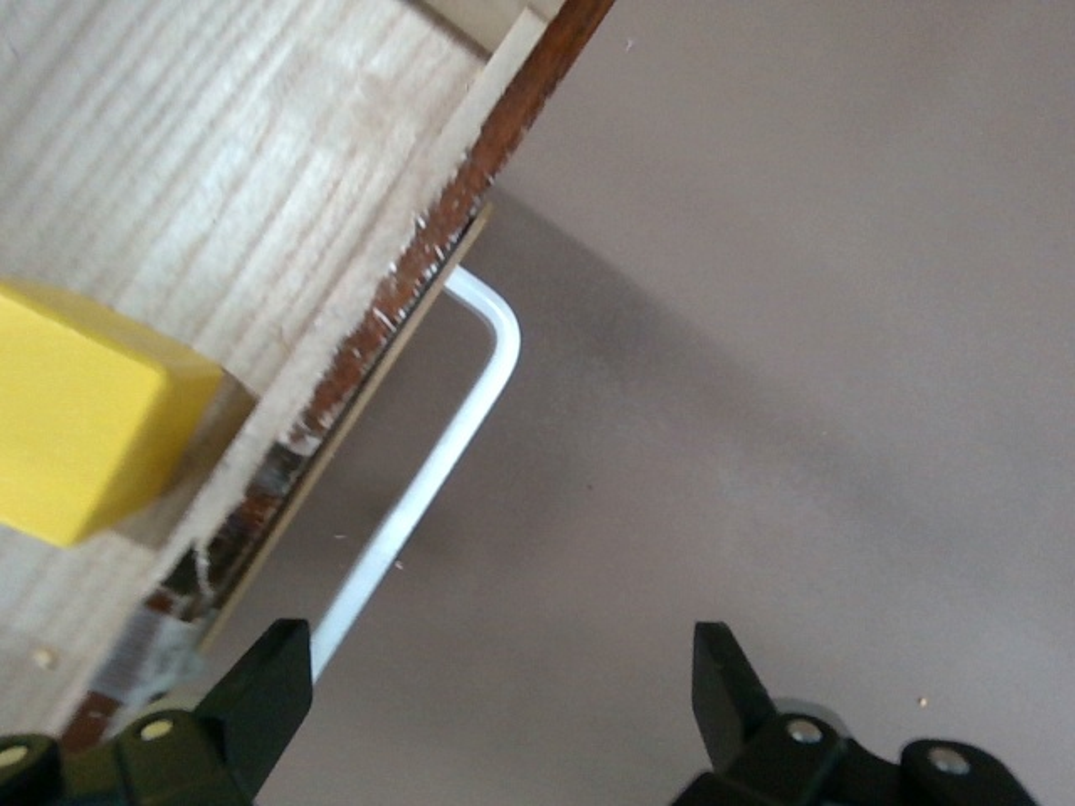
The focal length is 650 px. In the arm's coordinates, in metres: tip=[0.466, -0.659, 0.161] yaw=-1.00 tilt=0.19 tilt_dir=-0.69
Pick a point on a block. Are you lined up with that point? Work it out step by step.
Block: at (106, 398)
Going straight down, the gripper lands at: (464, 524)
Offset right in the image: about -0.090 m
Offset up in the image: about 0.067 m
Image right, in the arm's axes = (cos(yaw), sin(yaw)) = (cos(-1.00), sin(-1.00)) = (0.540, -0.841)
Image up, in the arm's axes = (-sin(yaw), cos(yaw)) = (0.841, 0.540)
Move = offset right * image right + offset up * image up = -0.090 * (0.540, -0.841) + 0.067 * (0.841, 0.540) = (0.008, 0.112) m
Target = tip + move = (0.466, -0.659) + (0.008, 0.112) = (0.474, -0.547) m
Distance to move = sqrt(0.008^2 + 0.112^2) = 0.112 m
Lined up (within 0.02 m)? 0.112 >= 0.02, so no
